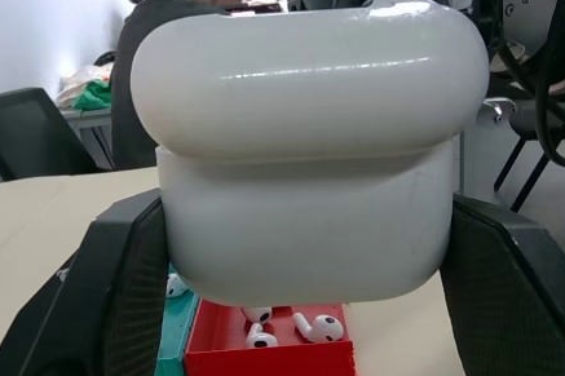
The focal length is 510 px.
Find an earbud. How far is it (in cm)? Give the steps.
Location: (325, 330)
Endpoints: (297, 327), (343, 331)
Size in pixels = sqrt((343 - 297)**2 + (331 - 327)**2) = 46 px
Actual size ~ 2.6 cm
Distance = focal length * actual size / size in pixels = 510 * 2.6 / 46 = 28.8 cm
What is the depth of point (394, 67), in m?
0.074
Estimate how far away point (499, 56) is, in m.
0.251
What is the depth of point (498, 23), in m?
0.152
